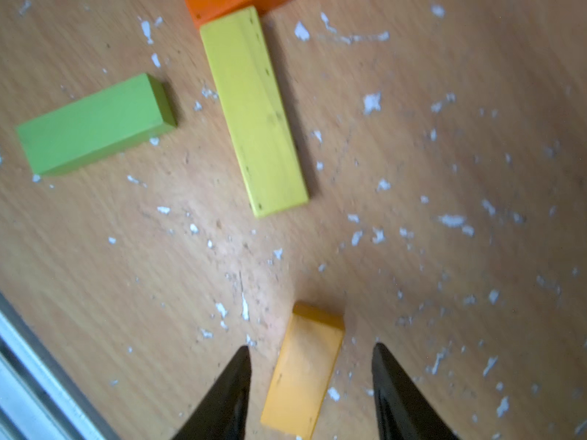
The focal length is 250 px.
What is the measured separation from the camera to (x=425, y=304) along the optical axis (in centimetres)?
13.4

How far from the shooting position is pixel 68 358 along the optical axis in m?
0.156

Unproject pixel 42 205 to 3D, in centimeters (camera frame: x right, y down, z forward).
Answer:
(-14.5, -0.8, 14.9)

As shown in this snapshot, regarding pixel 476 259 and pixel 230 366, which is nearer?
pixel 230 366

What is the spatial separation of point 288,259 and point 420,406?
8.6 centimetres

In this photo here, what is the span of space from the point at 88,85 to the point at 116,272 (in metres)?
0.098

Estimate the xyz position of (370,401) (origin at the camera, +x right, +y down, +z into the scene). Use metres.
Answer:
(0.045, 0.098, 0.141)

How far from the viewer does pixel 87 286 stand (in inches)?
5.92

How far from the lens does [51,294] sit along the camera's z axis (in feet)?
0.502

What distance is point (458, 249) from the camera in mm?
130

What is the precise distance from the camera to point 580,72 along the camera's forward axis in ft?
0.384

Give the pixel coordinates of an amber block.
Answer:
[303,370]

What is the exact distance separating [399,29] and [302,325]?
0.149 metres

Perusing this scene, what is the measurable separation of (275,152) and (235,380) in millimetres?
88

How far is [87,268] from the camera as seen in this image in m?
0.149

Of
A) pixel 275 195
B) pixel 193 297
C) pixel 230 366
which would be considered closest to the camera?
pixel 230 366

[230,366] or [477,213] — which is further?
[477,213]

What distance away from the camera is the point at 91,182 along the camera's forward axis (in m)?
0.145
